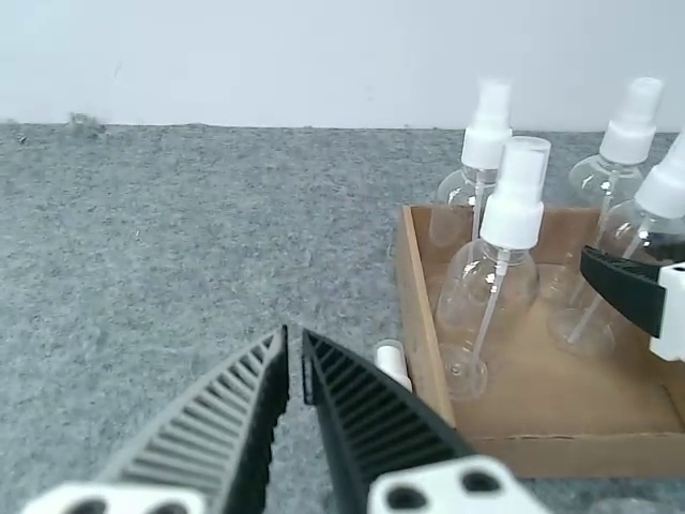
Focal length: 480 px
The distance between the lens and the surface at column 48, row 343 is three hundred six millimetres.
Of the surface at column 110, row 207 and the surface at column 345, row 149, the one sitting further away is the surface at column 345, row 149.
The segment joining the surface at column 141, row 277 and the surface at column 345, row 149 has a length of two hundred forty-three millimetres.
